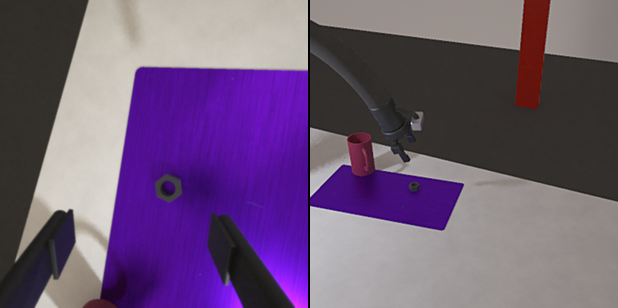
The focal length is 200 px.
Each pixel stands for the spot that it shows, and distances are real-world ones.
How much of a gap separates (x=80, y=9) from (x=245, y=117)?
153.7cm

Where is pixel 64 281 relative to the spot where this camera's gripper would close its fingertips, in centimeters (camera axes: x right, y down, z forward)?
(-11.2, 13.2, 15.6)

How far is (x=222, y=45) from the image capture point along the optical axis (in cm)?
21.6

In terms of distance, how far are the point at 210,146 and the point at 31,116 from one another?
4.913 ft

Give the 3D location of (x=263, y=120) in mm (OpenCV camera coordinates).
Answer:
(107, -32, 204)

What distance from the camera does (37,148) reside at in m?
1.337

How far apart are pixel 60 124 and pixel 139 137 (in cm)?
11.5

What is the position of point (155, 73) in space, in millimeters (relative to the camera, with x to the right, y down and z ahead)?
(1, -93, 231)

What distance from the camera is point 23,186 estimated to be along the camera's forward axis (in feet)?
4.449

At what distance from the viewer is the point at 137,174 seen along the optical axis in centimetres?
23.2

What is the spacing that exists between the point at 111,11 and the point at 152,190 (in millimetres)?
229

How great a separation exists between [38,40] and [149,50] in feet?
5.102

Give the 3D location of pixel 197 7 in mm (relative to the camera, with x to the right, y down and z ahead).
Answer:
(48, -162, 223)

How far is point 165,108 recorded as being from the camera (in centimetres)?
22.7

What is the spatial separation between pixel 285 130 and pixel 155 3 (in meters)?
0.202

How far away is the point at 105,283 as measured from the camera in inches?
9.34

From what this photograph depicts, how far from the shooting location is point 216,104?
0.214m

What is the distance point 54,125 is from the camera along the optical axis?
26.3 centimetres

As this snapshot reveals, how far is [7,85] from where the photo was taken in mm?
1416
